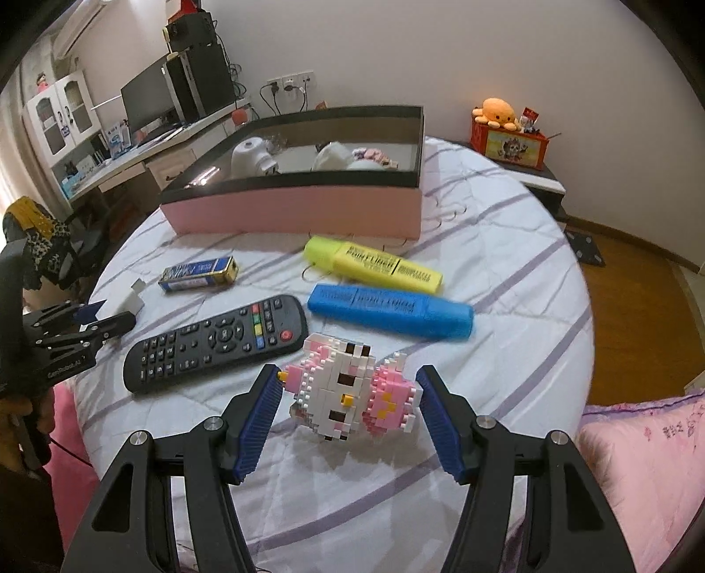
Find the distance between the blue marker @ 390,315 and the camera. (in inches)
6.0 inches
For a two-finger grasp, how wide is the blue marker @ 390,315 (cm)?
2.6 centimeters
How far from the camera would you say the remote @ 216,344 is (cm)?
16.0 centimeters
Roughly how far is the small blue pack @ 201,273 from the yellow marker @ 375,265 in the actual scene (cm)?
14.1 centimeters
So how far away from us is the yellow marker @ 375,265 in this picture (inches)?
7.0 inches
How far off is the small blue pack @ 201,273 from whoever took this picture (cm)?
20.1 centimeters
